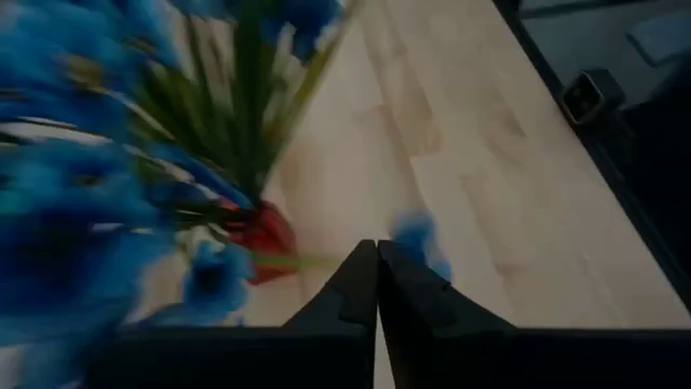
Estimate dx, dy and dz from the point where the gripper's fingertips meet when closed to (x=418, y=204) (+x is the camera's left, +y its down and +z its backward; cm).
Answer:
(-6.3, -1.1, -25.3)

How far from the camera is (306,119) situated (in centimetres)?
41.0

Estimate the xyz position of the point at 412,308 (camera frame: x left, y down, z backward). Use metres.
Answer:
(-0.013, 0.022, -0.068)

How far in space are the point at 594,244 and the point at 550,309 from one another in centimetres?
8.5

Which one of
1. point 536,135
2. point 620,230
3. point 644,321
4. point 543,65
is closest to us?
point 644,321

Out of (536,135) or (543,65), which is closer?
(536,135)

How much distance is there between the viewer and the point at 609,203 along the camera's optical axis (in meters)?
0.361

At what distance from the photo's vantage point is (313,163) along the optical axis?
0.384m

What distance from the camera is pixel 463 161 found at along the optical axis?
384 mm

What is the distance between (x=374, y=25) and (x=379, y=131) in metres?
0.177

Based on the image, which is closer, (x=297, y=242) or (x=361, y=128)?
(x=297, y=242)

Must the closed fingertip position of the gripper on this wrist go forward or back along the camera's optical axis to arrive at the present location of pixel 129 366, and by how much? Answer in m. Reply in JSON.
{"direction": "back", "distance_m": 0.074}

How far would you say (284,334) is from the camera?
0.114 ft

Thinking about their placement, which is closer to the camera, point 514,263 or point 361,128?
point 514,263

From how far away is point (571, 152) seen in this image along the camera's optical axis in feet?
1.272

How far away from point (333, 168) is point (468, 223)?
15.2cm

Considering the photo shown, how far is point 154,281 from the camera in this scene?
32.9cm

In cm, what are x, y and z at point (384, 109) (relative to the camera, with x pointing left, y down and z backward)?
(-4.4, -10.4, -41.5)

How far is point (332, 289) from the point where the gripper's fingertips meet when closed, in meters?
0.040

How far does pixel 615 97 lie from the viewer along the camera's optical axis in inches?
13.88

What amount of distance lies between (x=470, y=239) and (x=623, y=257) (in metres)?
0.148

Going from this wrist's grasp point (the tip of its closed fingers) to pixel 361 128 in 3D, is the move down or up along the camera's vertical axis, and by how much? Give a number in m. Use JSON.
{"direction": "up", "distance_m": 0.099}

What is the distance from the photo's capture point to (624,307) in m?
0.316

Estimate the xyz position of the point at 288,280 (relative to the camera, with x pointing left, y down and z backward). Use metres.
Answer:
(0.056, 0.078, -0.329)

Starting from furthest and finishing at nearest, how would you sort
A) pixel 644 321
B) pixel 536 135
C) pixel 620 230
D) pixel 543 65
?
pixel 543 65 → pixel 536 135 → pixel 620 230 → pixel 644 321

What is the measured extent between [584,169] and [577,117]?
0.194 feet

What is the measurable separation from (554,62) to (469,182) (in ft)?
0.729
